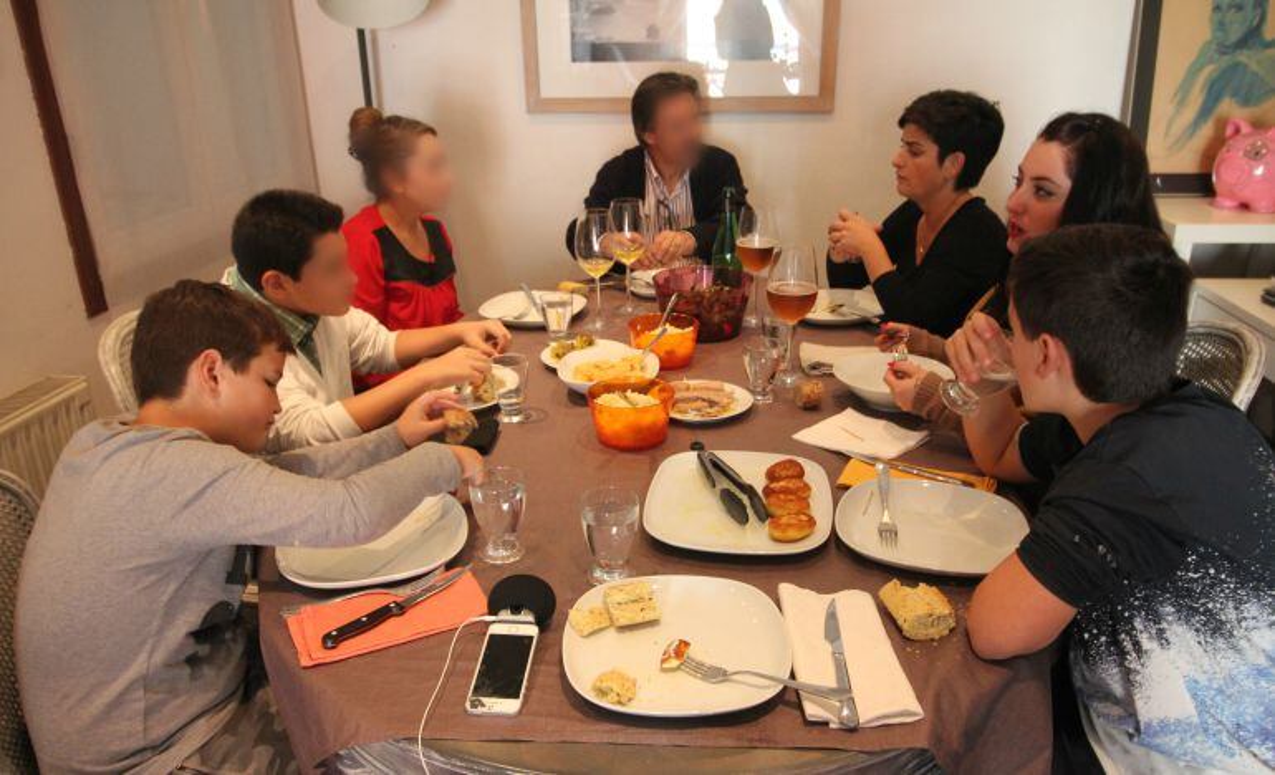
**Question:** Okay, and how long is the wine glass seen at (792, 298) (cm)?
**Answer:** 25.1 cm

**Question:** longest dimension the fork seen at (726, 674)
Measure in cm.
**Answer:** 18.0 cm

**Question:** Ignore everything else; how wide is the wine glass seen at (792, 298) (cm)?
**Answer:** 8.2 cm

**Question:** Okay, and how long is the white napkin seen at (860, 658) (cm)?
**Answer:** 19.3 cm

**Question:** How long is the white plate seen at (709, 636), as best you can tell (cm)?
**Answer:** 24.6 cm

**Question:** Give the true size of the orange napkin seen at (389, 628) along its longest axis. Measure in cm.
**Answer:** 22.4 cm

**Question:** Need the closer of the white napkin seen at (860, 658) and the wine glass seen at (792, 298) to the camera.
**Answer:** The white napkin

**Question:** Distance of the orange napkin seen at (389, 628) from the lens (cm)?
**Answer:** 116.4 cm

